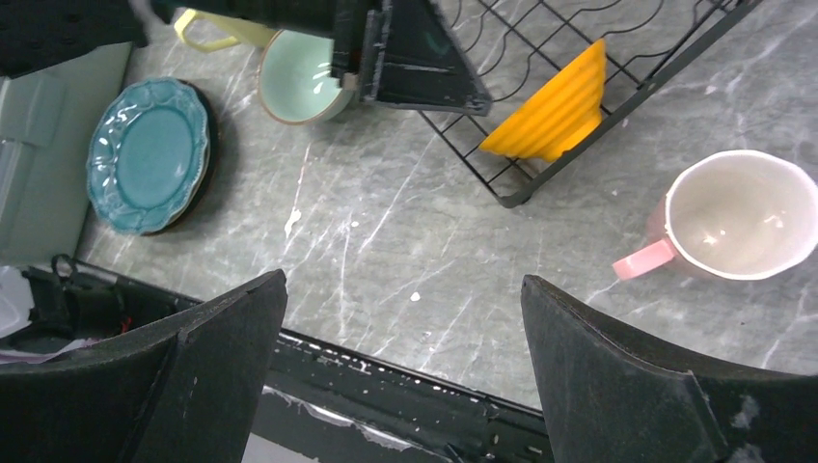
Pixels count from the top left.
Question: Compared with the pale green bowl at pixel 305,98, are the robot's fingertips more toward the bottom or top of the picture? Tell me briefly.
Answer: The robot's fingertips are closer to the bottom edge than the pale green bowl at pixel 305,98.

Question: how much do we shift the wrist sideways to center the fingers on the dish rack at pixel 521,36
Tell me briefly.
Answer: About 10.8 centimetres to the right.

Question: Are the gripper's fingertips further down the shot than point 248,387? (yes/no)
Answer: No.

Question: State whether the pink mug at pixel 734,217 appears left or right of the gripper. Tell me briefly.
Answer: Right, as far as I can tell.

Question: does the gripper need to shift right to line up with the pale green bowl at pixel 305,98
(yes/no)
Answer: No.

